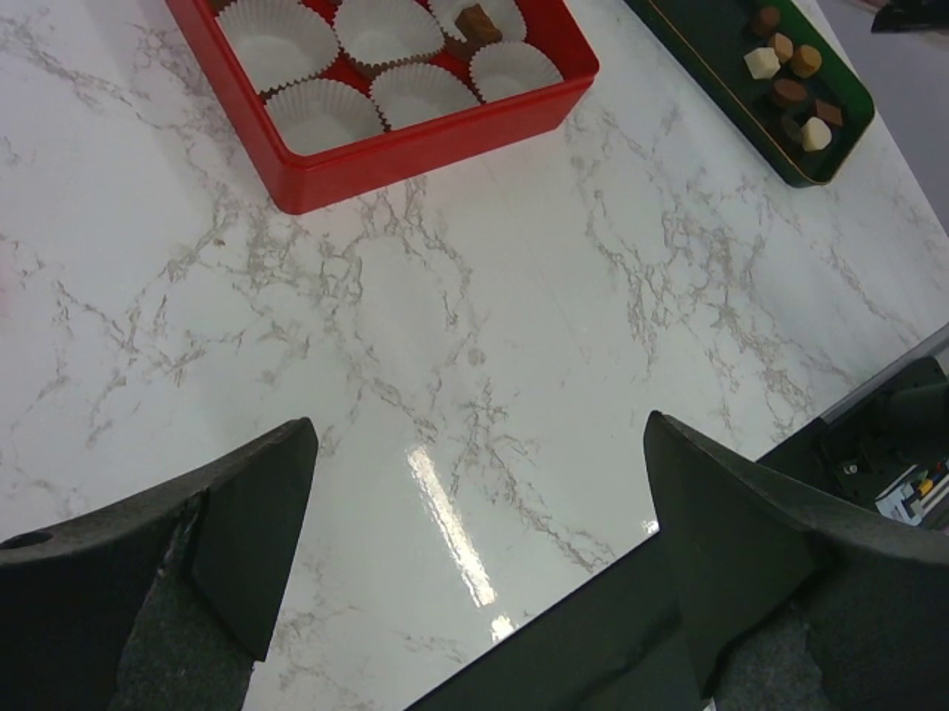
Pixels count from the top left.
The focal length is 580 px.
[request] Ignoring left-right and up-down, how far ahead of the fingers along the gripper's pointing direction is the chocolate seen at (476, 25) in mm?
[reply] 404
